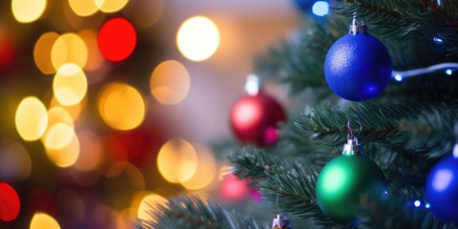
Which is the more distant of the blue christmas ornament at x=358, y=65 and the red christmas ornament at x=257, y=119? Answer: red christmas ornament
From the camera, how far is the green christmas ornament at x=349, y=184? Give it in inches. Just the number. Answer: 26.0
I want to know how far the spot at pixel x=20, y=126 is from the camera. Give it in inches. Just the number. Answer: 55.8
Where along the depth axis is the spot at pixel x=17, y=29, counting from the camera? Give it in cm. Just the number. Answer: 143.1
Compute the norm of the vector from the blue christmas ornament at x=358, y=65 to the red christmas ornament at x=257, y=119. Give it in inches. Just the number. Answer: 11.9
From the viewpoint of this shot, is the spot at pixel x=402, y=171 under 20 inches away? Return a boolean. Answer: False
